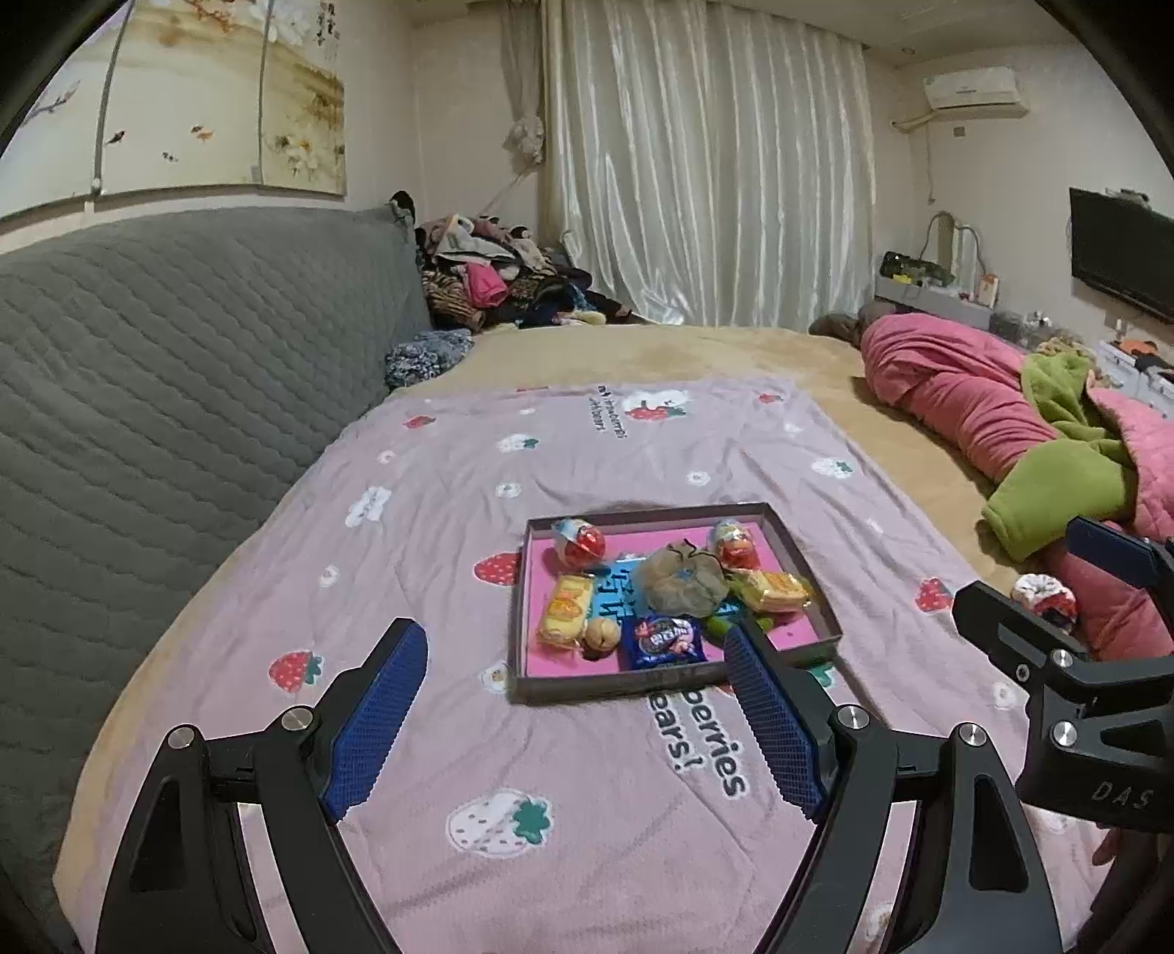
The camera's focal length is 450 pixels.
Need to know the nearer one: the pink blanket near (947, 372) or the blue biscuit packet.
That would be the blue biscuit packet.
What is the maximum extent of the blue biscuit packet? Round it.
I'd put the blue biscuit packet at 7 cm.
